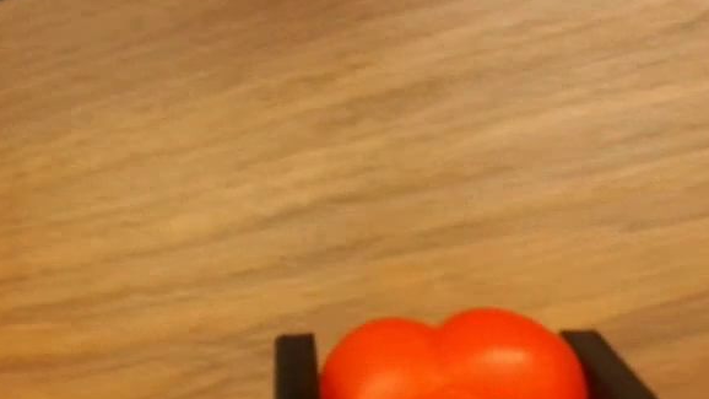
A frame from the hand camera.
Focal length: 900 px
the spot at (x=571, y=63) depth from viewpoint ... 0.258 m
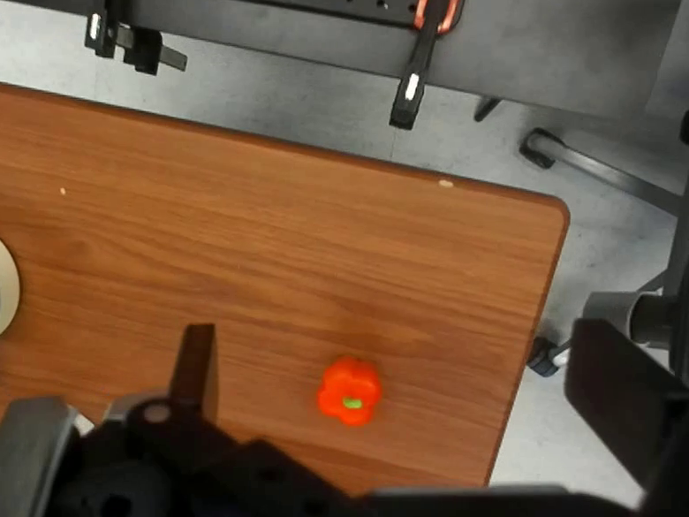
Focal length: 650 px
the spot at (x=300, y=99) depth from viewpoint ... 1.240 m
